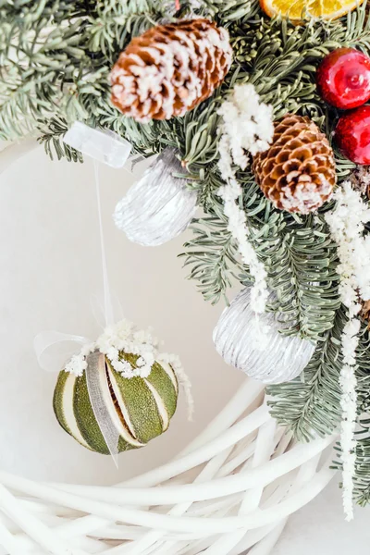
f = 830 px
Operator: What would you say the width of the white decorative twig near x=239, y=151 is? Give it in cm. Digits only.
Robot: 2.1
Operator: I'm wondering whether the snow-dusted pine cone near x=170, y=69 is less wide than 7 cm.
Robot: yes
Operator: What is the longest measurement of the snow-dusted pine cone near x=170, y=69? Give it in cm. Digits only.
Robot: 5.1
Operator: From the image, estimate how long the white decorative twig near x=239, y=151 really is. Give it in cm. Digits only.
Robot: 9.4
